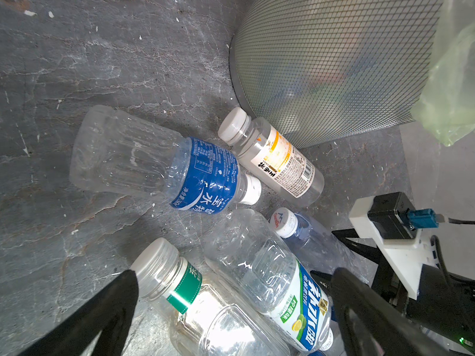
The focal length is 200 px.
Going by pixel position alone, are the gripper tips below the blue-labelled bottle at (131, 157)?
Yes
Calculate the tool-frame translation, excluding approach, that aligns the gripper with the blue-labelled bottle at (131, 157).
Left: 7.1 centimeters; up: 3.1 centimeters
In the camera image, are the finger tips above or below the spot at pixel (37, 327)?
Above
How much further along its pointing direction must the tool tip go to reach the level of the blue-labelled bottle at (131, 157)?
6.8 centimeters
